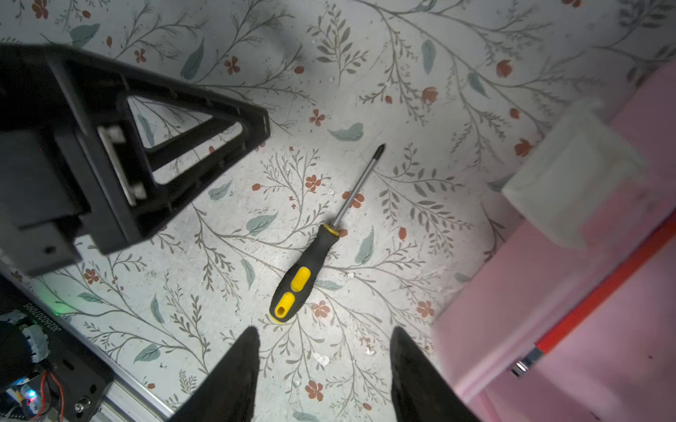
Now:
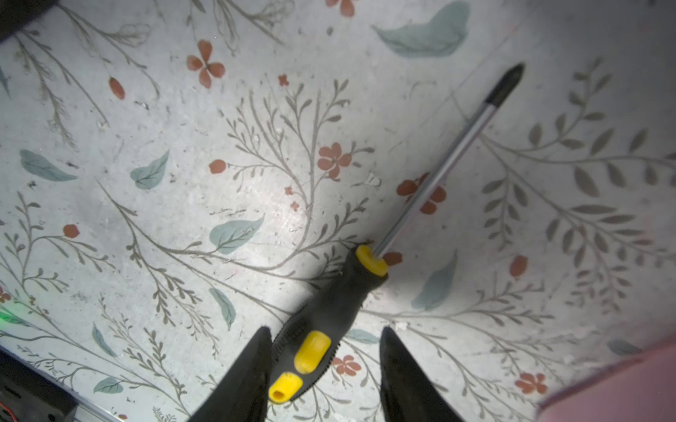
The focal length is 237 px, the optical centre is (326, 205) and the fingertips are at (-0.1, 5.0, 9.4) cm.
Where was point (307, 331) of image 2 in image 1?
[298, 268]
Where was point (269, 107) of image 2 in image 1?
[284, 159]
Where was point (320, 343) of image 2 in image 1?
[305, 272]
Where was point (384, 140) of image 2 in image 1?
[335, 173]
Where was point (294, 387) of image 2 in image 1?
[290, 302]
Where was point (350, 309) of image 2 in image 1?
[321, 253]
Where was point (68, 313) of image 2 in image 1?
[138, 288]
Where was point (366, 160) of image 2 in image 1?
[327, 183]
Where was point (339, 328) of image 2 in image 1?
[315, 264]
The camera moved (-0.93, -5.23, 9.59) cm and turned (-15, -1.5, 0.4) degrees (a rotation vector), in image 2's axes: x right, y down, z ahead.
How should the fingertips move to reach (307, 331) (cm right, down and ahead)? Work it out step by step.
Same point in image 1: (298, 268)
Lens distortion: small
Without the rotation = (298, 268) rotated by (15, 1.5, -0.4) degrees = (305, 205)
Disparity in y = 205 - 331 = -126 px
Pixels from centre = 205 - 205 = 0 px
Depth = (focal length * move down - pixels from centre * move ahead) / disparity = (237 * (-5.23) - 0 * 9.59) / (-126) = (-1239.51 - 0) / (-126) = -1239.51 / (-126) = 9.8 cm
Right of the camera ≈ -0.8 cm
Down from the camera ≈ 4.9 cm
From the fingertips = (right, down, depth) - fingertips = (-0.8, 4.9, 9.8) - (-0.1, 5.0, 9.4) = (-0.7, -0.1, 0.4) cm
Would the fingertips close on that exact spot? yes
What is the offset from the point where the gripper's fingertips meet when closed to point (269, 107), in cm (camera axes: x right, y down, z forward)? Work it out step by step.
Same point in image 1: (284, 159)
Lens distortion: small
Without the rotation = (284, 159) rotated by (15, 1.5, -0.4) degrees = (286, 90)
Disparity in x = 286 - 269 = 17 px
Pixels from centre = 286 - 326 = -40 px
Depth = (focal length * move right - pixels from centre * move ahead) / disparity = (237 * (-0.93) - (-40) * 9.59) / 17 = (-220.41 - (-383.6)) / 17 = 163.19 / 17 = 9.6 cm
Right of the camera ≈ -2.3 cm
Down from the camera ≈ -3.8 cm
From the fingertips = (right, down, depth) - fingertips = (-2.3, -3.8, 9.6) - (-0.1, 5.0, 9.4) = (-2.2, -8.8, 0.2) cm
Would the fingertips close on that exact spot? no
